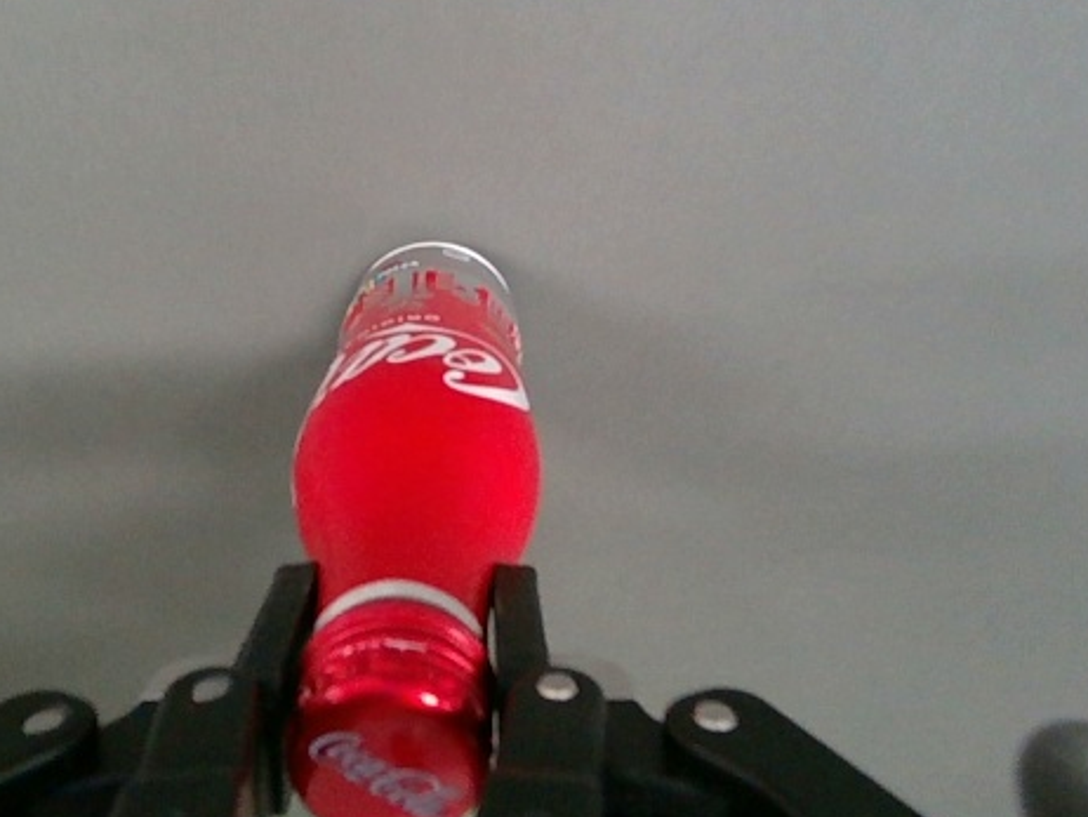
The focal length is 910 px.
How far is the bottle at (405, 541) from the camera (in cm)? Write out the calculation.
Physical size: about 3.9 cm
Edge pixels: (303, 540), (527, 544)
Size in pixels = sqrt((527 - 303)^2 + (544 - 540)^2) = 224 px
Depth = focal length * physical size / size in pixels = 910 * 3.9 / 224 = 15.8 cm
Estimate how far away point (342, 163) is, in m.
0.282
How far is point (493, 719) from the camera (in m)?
0.119
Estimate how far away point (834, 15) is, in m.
0.274
